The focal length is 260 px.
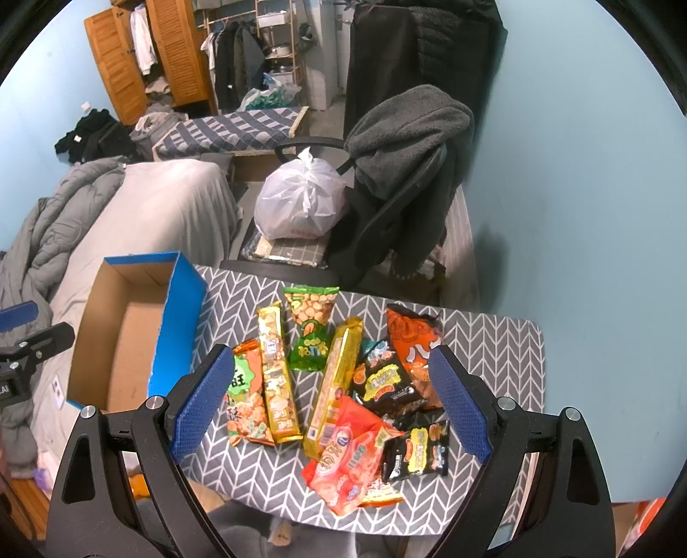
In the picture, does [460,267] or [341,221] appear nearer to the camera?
[341,221]

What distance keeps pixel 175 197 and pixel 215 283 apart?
79.5 centimetres

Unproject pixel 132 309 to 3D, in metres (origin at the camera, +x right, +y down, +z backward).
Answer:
(-0.428, 0.064, -0.443)

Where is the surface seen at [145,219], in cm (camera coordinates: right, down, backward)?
(-81.6, -25.9, -92.5)

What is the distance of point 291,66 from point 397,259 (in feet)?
6.340

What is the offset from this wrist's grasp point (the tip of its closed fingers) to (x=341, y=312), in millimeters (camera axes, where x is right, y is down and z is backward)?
(12, 18, -305)

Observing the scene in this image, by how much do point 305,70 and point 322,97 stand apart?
0.332 m

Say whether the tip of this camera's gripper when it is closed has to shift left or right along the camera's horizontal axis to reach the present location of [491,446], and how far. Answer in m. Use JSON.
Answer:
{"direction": "right", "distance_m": 0.047}

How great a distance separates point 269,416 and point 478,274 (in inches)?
28.79

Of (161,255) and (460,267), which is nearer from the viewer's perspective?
(161,255)

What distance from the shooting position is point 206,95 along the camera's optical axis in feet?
5.464

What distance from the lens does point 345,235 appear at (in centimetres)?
79.3

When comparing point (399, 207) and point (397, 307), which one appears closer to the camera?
point (397, 307)

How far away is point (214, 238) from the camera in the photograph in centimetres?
123.1

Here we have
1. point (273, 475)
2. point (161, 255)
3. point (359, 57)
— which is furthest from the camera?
point (359, 57)

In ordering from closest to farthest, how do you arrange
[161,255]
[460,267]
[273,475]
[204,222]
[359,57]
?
1. [273,475]
2. [161,255]
3. [359,57]
4. [460,267]
5. [204,222]

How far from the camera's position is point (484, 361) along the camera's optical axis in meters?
0.378

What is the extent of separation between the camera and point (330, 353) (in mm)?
369

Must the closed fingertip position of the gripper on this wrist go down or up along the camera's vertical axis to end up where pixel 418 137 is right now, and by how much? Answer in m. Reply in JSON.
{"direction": "up", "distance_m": 0.279}

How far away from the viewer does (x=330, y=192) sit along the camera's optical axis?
697 millimetres

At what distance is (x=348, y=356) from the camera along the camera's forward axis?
0.357 m

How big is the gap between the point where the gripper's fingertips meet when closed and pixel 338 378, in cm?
23.1

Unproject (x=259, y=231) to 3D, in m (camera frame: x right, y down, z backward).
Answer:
(-0.226, -0.145, -0.782)

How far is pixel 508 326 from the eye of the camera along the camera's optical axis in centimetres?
40.2

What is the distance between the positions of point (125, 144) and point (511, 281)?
2.353 metres

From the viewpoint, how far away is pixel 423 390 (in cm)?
31.1

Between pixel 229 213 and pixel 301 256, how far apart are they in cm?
82.8
